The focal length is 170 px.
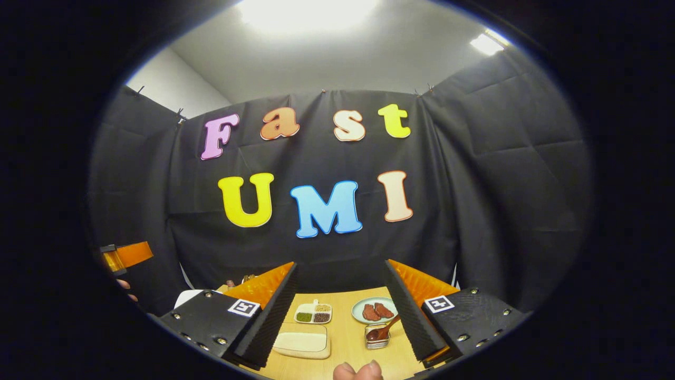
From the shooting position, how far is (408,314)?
0.069m

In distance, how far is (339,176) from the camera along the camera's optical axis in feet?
2.728

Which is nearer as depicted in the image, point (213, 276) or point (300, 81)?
point (213, 276)

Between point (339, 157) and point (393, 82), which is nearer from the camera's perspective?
point (339, 157)

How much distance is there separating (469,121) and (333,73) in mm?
1771

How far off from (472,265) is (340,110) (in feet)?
4.000

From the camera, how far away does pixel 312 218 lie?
802 mm

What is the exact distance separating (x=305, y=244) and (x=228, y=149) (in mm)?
707

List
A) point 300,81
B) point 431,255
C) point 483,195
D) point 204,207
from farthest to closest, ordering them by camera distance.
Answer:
1. point 300,81
2. point 431,255
3. point 204,207
4. point 483,195

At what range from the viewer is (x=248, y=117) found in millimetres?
779

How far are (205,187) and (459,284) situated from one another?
1.576m

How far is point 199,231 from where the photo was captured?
691mm

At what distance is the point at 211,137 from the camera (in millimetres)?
722

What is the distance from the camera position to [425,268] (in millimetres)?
791

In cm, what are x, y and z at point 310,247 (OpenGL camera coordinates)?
(-14.1, -29.9, -79.1)

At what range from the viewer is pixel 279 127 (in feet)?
2.637

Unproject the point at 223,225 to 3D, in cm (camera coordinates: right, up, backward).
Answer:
(-60.5, -18.5, -72.1)
